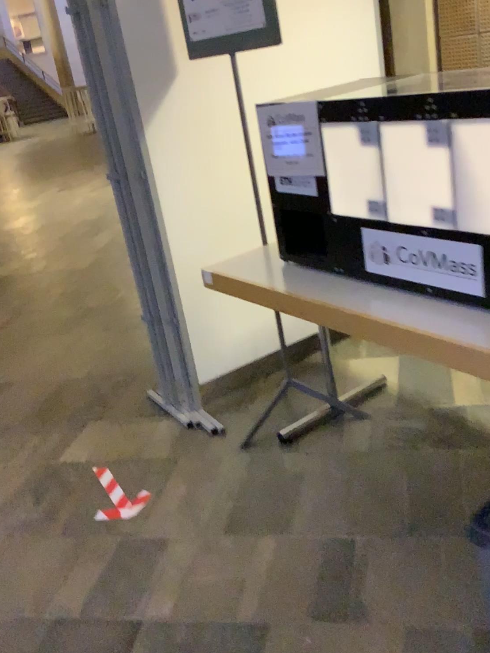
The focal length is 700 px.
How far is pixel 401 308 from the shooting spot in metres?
1.81

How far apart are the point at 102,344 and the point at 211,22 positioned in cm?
227

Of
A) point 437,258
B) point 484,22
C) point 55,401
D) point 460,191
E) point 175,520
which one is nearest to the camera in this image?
point 460,191

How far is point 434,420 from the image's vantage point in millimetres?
2681

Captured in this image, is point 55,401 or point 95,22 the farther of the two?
point 55,401

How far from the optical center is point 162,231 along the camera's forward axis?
2.67 metres

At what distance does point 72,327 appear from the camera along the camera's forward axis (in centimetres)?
442

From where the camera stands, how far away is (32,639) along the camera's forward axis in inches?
79.0

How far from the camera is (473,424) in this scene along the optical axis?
8.50 feet

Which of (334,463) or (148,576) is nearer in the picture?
(148,576)

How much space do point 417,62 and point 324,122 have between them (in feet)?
4.44

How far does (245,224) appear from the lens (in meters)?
2.92

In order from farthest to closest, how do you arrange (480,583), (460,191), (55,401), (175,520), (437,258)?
(55,401)
(175,520)
(480,583)
(437,258)
(460,191)

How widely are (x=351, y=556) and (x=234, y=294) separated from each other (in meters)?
0.87

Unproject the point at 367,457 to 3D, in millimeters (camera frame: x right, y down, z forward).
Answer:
(442, 469, 2538)

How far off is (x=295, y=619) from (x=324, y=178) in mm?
1211

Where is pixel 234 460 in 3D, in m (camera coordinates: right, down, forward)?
(-0.04, 0.50, 2.67)

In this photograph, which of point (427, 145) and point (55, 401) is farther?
point (55, 401)

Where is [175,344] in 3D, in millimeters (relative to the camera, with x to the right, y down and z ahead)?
(-278, 71, 2825)

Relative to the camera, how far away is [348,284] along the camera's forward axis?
2032 mm

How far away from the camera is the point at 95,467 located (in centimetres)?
280

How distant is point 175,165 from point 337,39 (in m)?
0.93

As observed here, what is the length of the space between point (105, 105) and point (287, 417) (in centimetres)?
141
